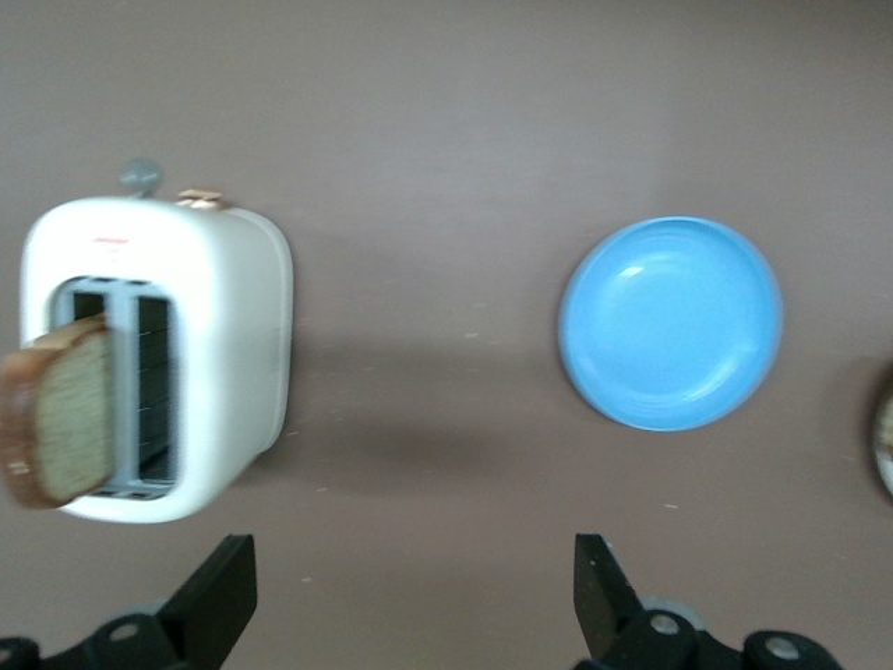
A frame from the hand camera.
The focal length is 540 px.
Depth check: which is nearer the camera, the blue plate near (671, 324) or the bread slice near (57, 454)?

The bread slice

